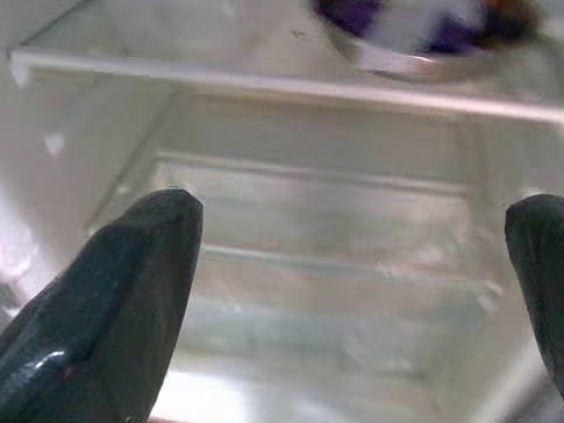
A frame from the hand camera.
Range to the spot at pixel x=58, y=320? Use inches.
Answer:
2.4 inches.
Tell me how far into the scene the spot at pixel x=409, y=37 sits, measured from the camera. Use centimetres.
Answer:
27.0 centimetres.
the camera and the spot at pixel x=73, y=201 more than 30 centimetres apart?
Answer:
Yes.
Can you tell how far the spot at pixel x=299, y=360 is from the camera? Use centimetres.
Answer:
56.1 centimetres.
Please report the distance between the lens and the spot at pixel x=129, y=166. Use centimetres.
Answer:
50.7 centimetres.
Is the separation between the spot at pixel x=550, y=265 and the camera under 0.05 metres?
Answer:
No.
